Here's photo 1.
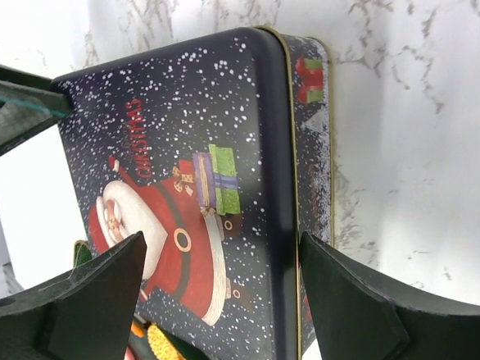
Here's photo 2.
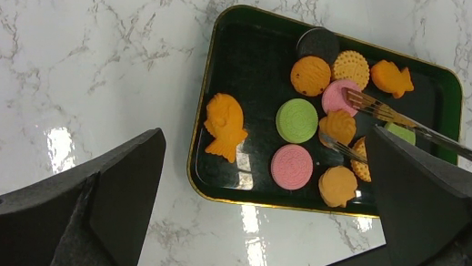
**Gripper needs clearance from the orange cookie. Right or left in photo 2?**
left

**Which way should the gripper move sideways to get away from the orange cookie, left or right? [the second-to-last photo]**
right

